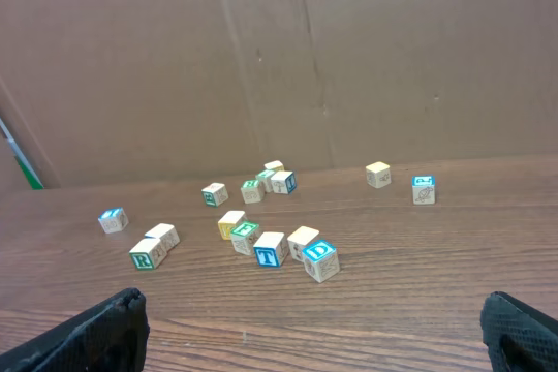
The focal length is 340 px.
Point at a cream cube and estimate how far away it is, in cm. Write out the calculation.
Position in the image: (306, 234)
Edge pixels: (292, 255), (308, 227)
Apparent size = sqrt((308 - 292)^2 + (255 - 227)^2) = 32 px
Actual size: about 3.9 cm
Distance = focal length * actual size / apparent size = 340 * 3.9 / 32 = 41.4 cm
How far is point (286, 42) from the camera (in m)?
0.57
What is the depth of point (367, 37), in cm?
53.9
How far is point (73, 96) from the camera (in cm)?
76.9
